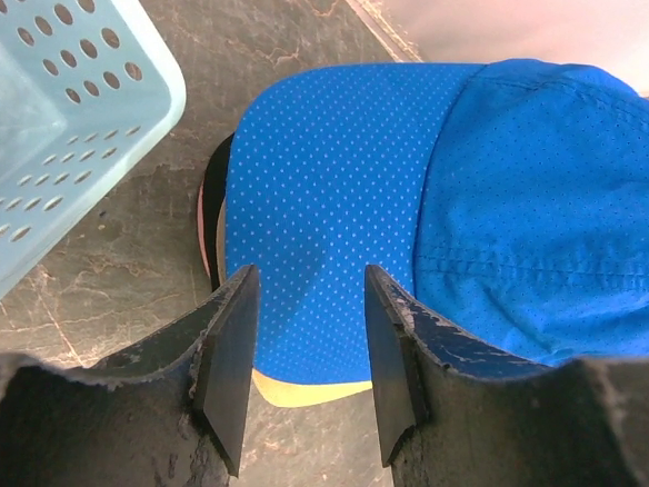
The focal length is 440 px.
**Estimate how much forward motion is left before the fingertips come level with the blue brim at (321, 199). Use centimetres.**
Looking down the gripper's axis, the fingertips are behind the blue brim at (321, 199) by 4 centimetres.

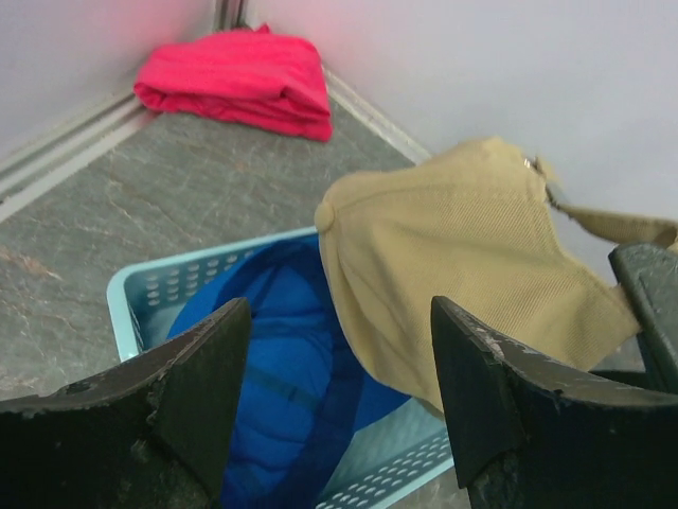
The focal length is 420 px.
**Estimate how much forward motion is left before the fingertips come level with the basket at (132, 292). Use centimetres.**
Looking down the gripper's axis, the fingertips are behind the basket at (132, 292) by 9 centimetres.

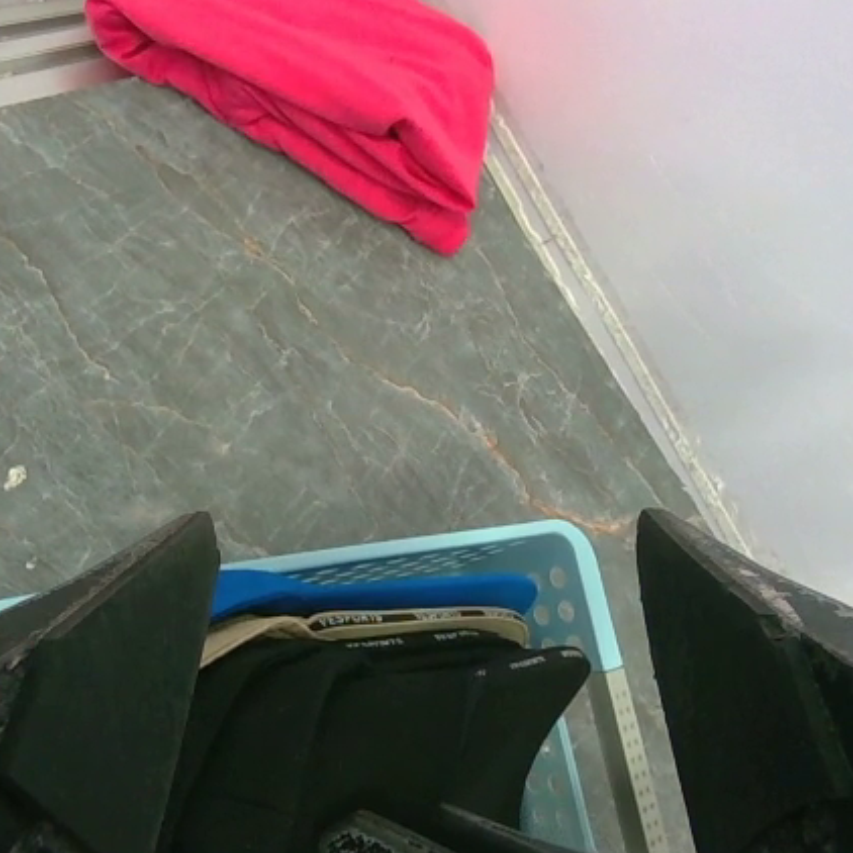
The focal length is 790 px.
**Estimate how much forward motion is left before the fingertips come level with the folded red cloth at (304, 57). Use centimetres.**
Looking down the gripper's axis, the fingertips are behind the folded red cloth at (304, 57) by 30 centimetres.

